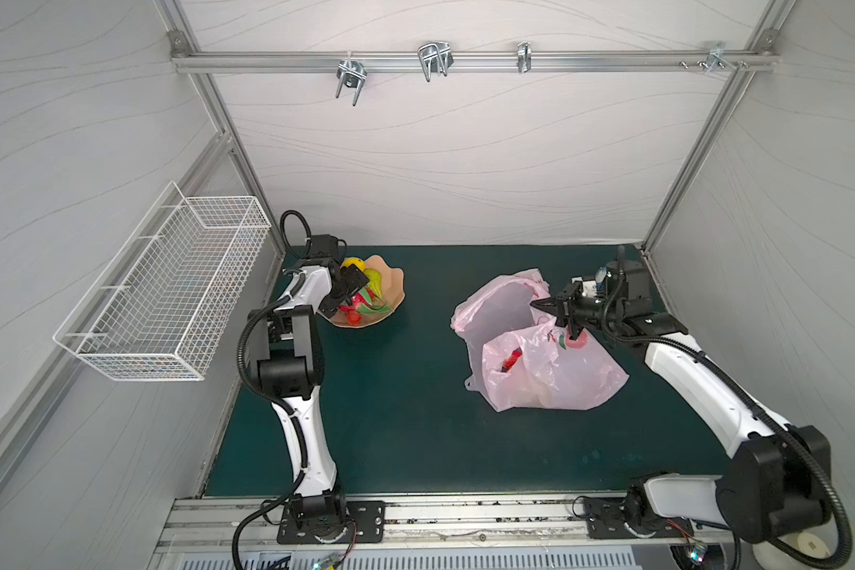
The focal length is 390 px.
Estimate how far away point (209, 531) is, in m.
0.747
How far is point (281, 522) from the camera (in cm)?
74.8
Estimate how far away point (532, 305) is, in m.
0.793
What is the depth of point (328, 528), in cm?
68.7
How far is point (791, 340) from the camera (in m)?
0.761
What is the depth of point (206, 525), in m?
0.761
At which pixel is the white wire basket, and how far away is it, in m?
(160, 309), 0.696 m
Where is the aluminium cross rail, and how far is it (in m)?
(181, 62), 0.796 m
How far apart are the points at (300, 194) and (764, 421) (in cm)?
112.7
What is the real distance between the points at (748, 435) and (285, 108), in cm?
106.1
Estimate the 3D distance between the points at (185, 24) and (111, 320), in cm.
61.3
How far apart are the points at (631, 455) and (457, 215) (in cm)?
76.4
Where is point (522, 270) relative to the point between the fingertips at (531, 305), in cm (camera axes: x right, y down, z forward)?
0.3, -7.6, 11.7
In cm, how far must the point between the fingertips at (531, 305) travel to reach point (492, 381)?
17.8
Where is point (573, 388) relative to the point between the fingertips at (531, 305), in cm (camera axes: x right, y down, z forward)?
7.8, 16.4, -3.2
